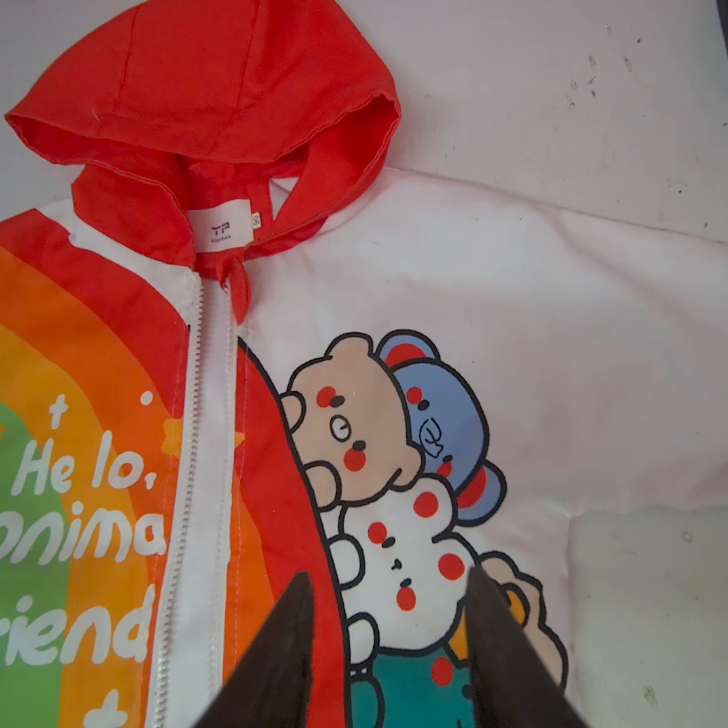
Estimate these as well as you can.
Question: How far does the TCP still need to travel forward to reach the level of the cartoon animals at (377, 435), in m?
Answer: 0.131 metres

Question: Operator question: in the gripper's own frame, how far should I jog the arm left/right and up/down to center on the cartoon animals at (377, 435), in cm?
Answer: left 1.4 centimetres and down 5.6 centimetres

